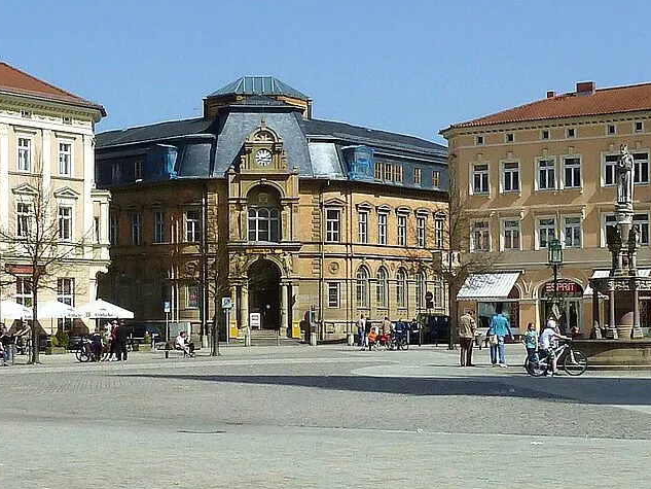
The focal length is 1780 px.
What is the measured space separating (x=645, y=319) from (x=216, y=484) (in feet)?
205

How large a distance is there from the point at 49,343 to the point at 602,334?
108 ft

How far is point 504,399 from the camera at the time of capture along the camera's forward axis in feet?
99.4

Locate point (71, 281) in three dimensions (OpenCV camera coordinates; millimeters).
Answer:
(-11105, 1612, 77942)

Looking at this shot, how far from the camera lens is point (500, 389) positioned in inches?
1359

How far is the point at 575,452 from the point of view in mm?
18940

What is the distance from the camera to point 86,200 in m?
79.1

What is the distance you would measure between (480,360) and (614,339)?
12.7 metres

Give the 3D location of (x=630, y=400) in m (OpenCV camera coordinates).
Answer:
(5.06, 2.59, 29.68)

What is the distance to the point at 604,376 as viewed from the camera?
39611 mm

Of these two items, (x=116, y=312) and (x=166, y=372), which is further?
(x=116, y=312)

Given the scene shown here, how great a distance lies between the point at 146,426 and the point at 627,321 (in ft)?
73.7

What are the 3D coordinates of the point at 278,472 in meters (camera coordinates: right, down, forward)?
(-0.43, 2.08, 16.40)

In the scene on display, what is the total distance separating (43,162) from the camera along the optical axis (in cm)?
7724

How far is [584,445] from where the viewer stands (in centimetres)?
2012

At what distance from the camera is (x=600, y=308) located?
7741cm

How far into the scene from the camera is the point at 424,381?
1542 inches

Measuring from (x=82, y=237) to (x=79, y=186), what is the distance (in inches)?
94.0

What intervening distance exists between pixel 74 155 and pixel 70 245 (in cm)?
450
